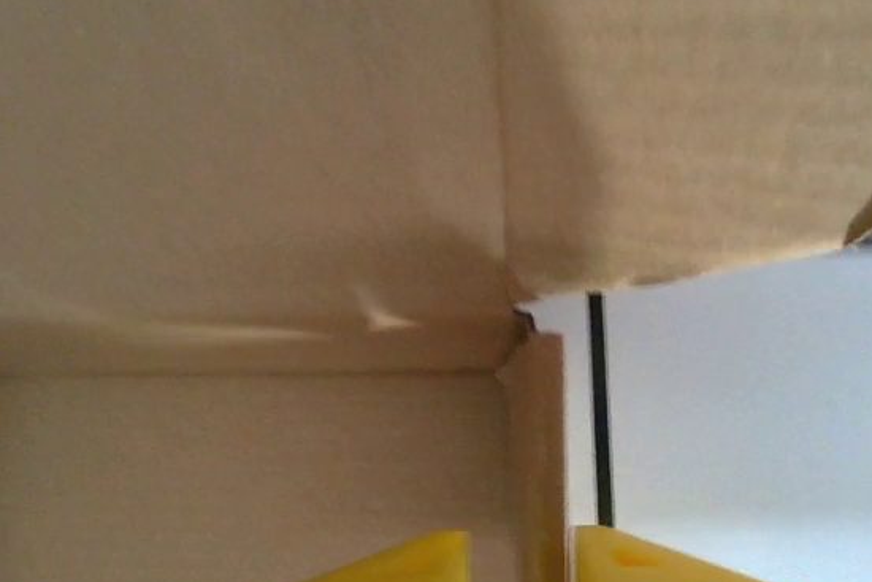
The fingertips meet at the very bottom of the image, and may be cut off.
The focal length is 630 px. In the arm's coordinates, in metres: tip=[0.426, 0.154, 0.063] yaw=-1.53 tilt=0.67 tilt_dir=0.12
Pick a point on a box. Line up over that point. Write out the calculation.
Box: at (295, 170)
Where the gripper would land: (532, 530)
Error right in the image ≈ -0.028 m
Error up in the image ≈ 0.053 m
Image right, in the arm's axes = (cos(yaw), sin(yaw)) = (cos(-1.53), sin(-1.53)) = (0.041, -0.999)
Image up, in the arm's axes = (-sin(yaw), cos(yaw)) = (0.999, 0.041)
Move = error right * image right + error up * image up = -0.028 * (0.041, -0.999) + 0.053 * (0.999, 0.041) = (0.052, 0.030) m
Target = tip + move = (0.426, 0.154) + (0.052, 0.030) = (0.478, 0.184) m
Length of the move = sqrt(0.052^2 + 0.030^2) = 0.060 m
Already lined up (within 0.02 m)? 0.060 >= 0.02, so no
